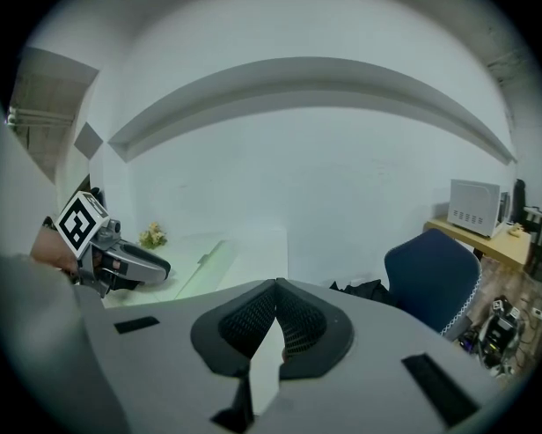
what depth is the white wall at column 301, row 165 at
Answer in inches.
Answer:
21.8 in
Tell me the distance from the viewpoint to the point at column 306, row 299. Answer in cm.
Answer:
7.3 cm
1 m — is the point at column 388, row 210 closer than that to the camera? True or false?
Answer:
True
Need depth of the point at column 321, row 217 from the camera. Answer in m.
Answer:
0.596 m
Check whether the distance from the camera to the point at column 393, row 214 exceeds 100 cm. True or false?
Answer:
False
